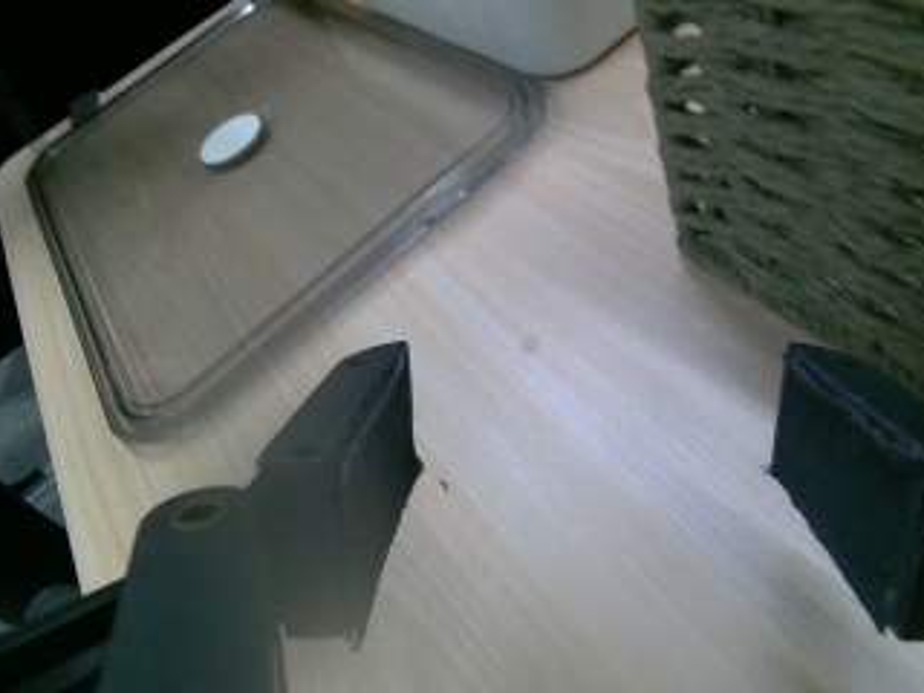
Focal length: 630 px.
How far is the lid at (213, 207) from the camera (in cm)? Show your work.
Actual size: about 20.3 cm
Edges: (76, 316), (427, 39)
Size in the image = sqrt((427 - 76)^2 + (316 - 39)^2) = 447 px
Depth = focal length * actual size / size in the image = 630 * 20.3 / 447 = 28.6 cm
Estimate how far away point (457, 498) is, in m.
0.168
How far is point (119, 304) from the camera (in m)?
0.269
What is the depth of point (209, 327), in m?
0.241
